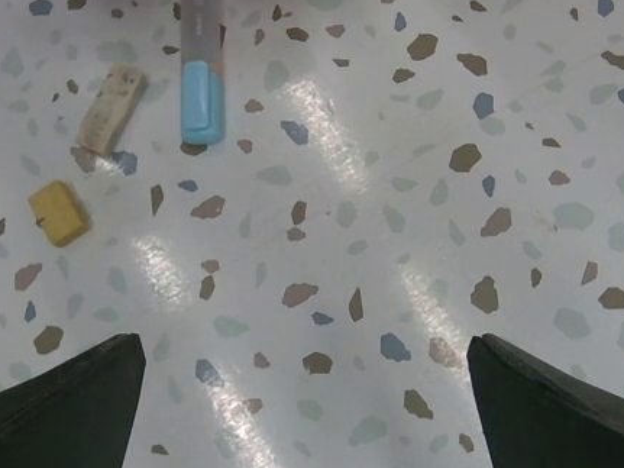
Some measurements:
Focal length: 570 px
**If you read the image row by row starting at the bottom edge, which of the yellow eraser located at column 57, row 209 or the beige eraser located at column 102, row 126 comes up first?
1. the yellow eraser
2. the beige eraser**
1. the yellow eraser

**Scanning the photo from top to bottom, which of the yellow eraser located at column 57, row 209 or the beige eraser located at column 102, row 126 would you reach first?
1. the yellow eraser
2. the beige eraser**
2. the beige eraser

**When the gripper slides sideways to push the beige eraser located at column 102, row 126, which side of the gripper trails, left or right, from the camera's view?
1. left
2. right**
2. right

